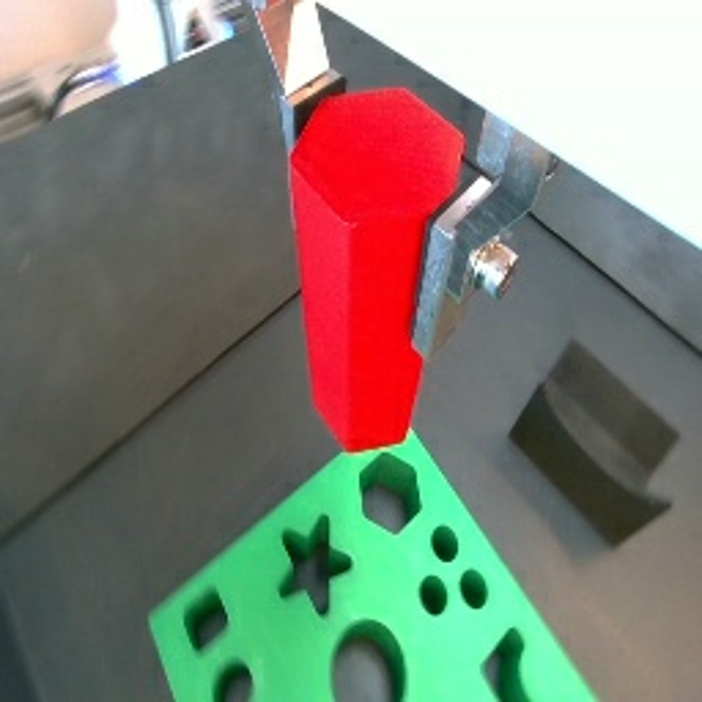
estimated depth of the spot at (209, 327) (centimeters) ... 47.2
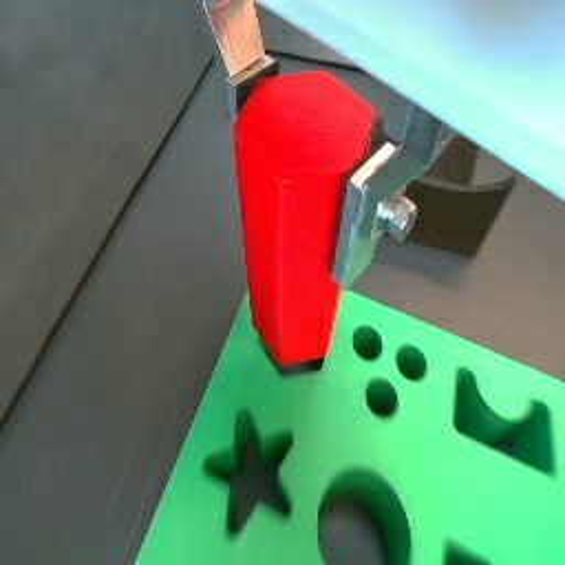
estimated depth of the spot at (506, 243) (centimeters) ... 36.5
